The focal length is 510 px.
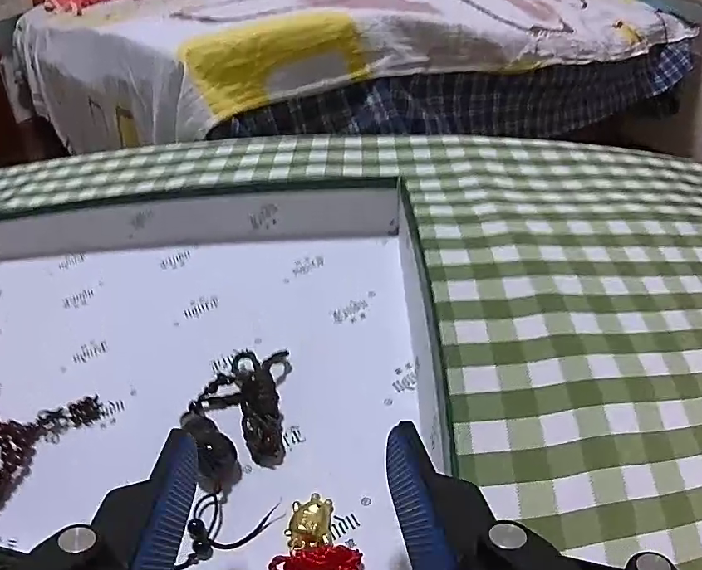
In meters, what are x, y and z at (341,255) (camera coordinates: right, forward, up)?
(-0.005, 0.271, 0.015)

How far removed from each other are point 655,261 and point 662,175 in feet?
0.580

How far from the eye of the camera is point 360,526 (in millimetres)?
154

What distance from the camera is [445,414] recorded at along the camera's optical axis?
0.486ft

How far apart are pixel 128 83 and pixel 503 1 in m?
0.712

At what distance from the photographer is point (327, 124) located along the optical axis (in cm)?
57.0

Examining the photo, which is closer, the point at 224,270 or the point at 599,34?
the point at 224,270

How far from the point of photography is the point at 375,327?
0.746 feet

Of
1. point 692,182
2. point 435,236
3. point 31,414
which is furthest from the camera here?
point 692,182

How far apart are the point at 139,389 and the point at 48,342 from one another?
0.069 meters

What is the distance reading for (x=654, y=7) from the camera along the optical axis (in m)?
1.118

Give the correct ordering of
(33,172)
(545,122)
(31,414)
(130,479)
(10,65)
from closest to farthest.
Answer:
(130,479), (31,414), (33,172), (545,122), (10,65)

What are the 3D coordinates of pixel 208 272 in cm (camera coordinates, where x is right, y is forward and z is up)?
(-7.6, 26.5, 0.7)

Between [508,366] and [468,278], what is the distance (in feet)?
0.202

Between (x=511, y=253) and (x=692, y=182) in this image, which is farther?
(x=692, y=182)

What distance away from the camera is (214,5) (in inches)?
27.97

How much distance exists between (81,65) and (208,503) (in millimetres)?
888

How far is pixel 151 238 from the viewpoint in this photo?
285mm

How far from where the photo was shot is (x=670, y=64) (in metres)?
1.044

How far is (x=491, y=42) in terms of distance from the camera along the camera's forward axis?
2.245ft

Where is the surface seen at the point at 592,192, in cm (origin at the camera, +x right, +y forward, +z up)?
(18.3, 35.0, 7.1)

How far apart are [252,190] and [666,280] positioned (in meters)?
0.241

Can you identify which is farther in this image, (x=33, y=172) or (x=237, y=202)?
(x=33, y=172)
